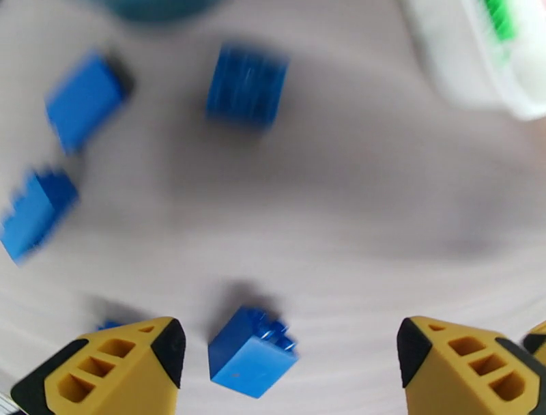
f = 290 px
**Question:** If I drag the blue lego near <252, 352> straight away from the blue brick near <89, 95>, which way does it move in the image, left or right?
**Answer:** Right.

**Question:** If the blue brick near <89, 95> got shoved away from the blue lego near <252, 352>, would it move to the right from the camera's view?
**Answer:** No.

**Question:** If the image were displayed upside down on a monitor, which of the blue brick near <89, 95> or the blue lego near <252, 352> would a viewer see further up the screen?
**Answer:** The blue lego.

